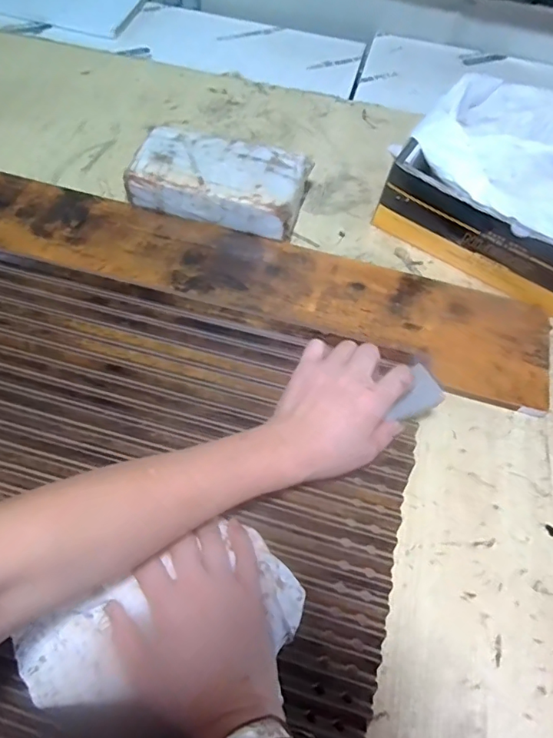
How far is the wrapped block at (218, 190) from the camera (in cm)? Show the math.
Edge pixels: (132, 159), (303, 201)
Physical span ≈ 21.8 cm
Span in the image = √((303 − 132)² + (201 − 159)²) = 176 px
Focal length ≈ 480 px
Depth = focal length × physical span / span in the image = 480 × 21.8 / 176 = 59.5 cm
